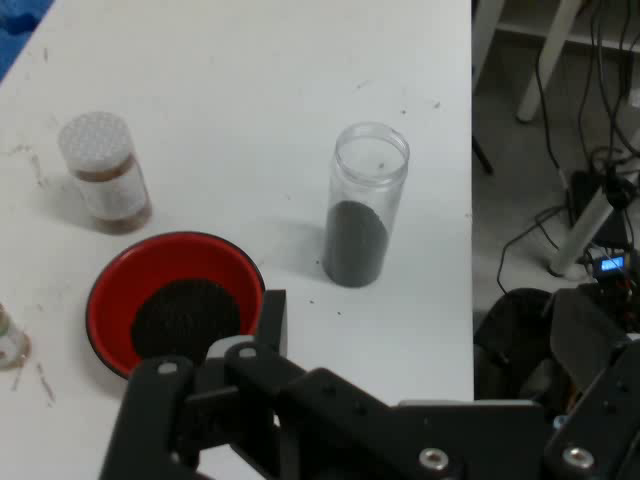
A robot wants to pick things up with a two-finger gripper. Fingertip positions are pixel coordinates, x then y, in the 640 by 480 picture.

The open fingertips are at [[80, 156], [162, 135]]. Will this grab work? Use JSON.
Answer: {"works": false, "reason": "finger_hits_object"}

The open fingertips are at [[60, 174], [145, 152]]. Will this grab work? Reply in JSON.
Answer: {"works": true}

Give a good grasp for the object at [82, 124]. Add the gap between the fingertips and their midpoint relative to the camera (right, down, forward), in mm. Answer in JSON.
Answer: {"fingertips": [[56, 171], [145, 146]], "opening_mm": 85, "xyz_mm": [-213, -78, 591]}

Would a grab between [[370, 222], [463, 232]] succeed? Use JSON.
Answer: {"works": false, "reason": "misses"}

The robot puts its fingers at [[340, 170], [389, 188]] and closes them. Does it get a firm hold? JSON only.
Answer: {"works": false, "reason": "too_narrow"}

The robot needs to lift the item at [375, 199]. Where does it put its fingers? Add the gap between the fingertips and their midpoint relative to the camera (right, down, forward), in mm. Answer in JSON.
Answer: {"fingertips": [[320, 164], [417, 180]], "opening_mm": 84, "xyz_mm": [41, -58, 520]}

